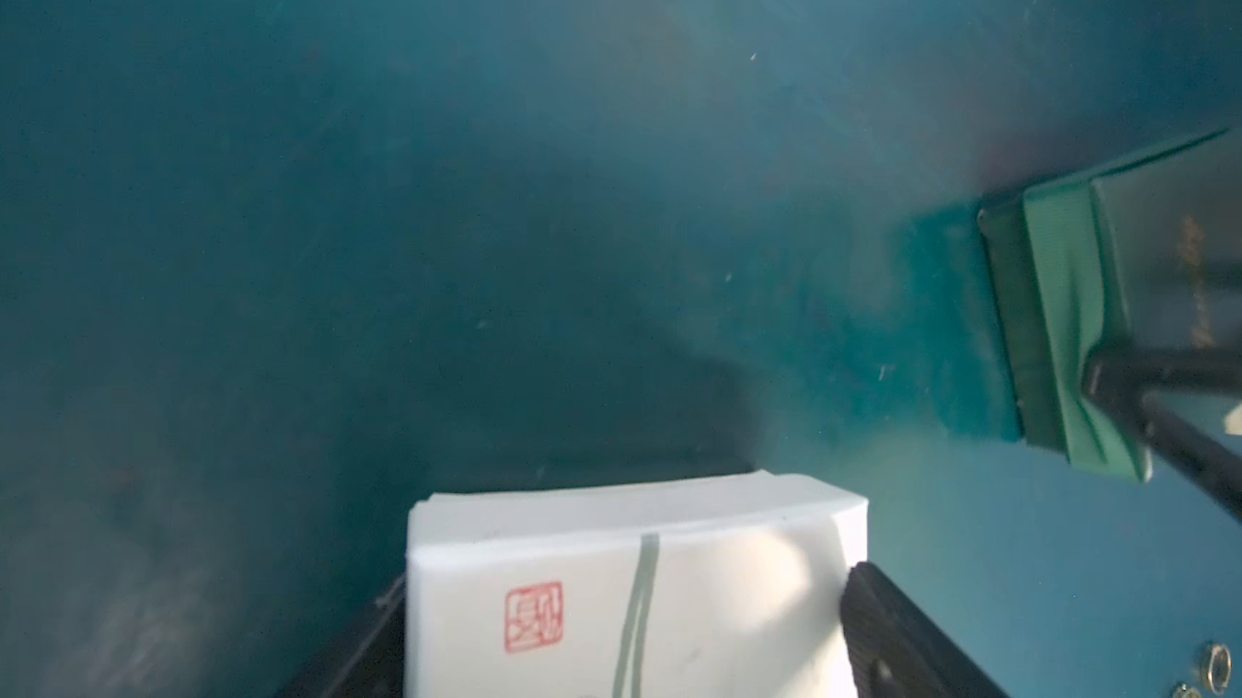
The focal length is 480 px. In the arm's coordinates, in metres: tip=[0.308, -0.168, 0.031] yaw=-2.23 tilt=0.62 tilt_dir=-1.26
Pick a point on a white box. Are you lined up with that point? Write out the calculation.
White box: at (740, 540)
Where the gripper would land if it went straight down: (636, 563)
Offset right in the picture ≈ 0.012 m
Offset up in the picture ≈ 0.009 m
Picture right, in the arm's axes = (cos(yaw), sin(yaw)) = (cos(-2.23), sin(-2.23)) = (-0.612, -0.790)
Picture up, in the arm's axes = (-sin(yaw), cos(yaw)) = (0.790, -0.612)
Move = offset right × picture right + offset up × picture up = 0.012 × (-0.612, -0.790) + 0.009 × (0.790, -0.612) = (0.000, -0.015) m
Target = tip + move = (0.308, -0.168) + (0.000, -0.015) = (0.308, -0.183) m
Distance to move = √(0.000² + (-0.015)²) = 0.015 m
Lined up (within 0.02 m)? 0.015 < 0.02, so yes
